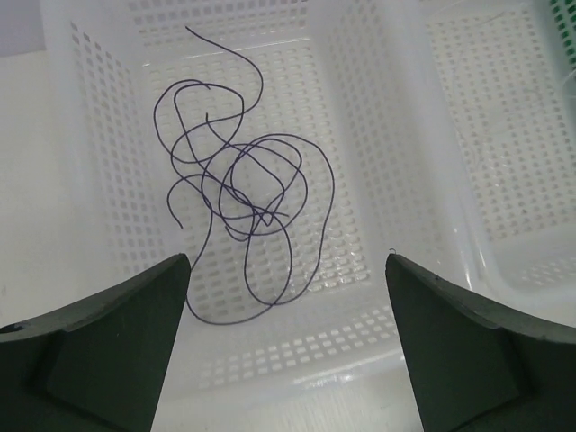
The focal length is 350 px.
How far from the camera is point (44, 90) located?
331mm

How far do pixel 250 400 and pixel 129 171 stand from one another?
0.209 meters

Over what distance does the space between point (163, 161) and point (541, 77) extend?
0.415m

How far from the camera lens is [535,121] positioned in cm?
38.1

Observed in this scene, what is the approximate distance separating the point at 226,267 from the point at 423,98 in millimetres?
219

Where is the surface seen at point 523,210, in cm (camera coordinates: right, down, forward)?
(24.5, -1.2, 36.8)

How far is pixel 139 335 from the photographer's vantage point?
0.101 m

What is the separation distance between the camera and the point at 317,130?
0.351 meters

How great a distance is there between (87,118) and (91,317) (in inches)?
9.06

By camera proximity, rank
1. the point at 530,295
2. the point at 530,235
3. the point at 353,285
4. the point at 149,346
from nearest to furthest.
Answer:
the point at 149,346
the point at 530,295
the point at 353,285
the point at 530,235

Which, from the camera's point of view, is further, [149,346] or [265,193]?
[265,193]

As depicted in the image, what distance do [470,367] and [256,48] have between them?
35.1cm

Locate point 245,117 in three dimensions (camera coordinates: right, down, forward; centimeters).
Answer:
(-4.4, -10.2, 34.6)

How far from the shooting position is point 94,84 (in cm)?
27.4

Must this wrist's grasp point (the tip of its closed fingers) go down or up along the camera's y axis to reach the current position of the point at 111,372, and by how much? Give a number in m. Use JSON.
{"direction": "down", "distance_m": 0.020}

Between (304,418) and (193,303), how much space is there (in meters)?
0.148

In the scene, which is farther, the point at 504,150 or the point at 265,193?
the point at 504,150

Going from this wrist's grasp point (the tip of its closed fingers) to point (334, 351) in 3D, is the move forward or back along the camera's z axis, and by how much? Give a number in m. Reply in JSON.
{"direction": "forward", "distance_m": 0.100}

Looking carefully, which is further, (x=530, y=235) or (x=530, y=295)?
(x=530, y=235)

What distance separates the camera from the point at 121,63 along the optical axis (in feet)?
1.017

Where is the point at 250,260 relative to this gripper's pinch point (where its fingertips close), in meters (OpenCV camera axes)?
(-0.035, 0.019, 0.181)

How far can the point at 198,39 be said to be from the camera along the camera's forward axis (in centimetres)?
33.8

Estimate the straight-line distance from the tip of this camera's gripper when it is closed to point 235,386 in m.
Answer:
0.130

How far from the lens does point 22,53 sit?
0.332m

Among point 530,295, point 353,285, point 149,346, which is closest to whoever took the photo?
point 149,346

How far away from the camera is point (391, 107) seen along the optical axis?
291mm

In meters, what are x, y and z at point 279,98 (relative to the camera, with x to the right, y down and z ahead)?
(-0.011, -0.122, 0.351)
